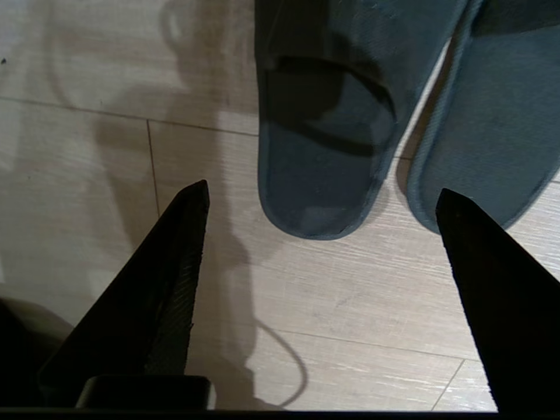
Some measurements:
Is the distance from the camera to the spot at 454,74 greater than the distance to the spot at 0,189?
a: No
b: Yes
a
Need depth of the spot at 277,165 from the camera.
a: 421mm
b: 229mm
b
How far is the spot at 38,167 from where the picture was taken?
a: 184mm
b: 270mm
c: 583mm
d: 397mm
b
